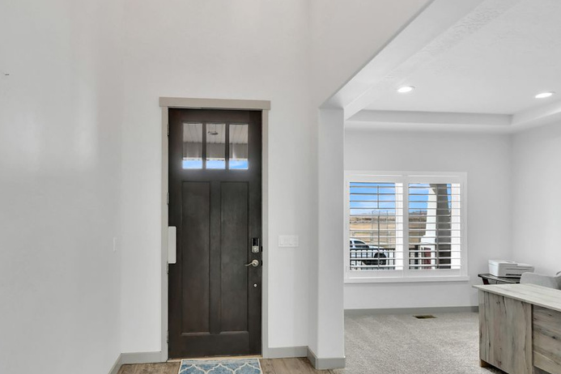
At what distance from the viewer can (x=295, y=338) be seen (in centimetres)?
316

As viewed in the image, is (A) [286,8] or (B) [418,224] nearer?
(A) [286,8]

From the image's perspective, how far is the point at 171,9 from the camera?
3.26 meters

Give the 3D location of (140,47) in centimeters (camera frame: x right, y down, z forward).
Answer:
(-133, -129, 316)

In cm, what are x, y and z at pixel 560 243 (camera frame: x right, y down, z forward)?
(372, 80, 493)

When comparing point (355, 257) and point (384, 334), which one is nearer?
point (384, 334)

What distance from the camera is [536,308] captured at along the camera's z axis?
2.79 m

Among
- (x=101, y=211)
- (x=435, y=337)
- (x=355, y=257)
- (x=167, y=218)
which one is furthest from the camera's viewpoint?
(x=355, y=257)

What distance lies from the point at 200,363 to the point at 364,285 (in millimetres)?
2854

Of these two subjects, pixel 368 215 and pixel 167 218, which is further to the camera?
pixel 368 215

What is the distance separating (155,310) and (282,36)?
290 centimetres

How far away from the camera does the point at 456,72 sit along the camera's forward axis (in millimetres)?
3706

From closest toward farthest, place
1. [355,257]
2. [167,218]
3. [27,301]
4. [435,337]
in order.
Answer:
1. [27,301]
2. [167,218]
3. [435,337]
4. [355,257]

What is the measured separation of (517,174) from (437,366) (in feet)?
12.0

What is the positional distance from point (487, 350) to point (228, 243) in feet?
8.41

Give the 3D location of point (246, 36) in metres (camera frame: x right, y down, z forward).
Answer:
(-0.35, -1.42, 3.37)

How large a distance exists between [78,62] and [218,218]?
1.70 m

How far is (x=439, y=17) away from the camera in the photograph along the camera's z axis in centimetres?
182

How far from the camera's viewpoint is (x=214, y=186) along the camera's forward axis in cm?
320

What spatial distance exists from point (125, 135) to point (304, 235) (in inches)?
76.0

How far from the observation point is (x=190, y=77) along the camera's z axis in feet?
10.6

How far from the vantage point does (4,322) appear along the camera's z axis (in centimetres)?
112

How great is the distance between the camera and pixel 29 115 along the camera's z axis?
1.41 metres
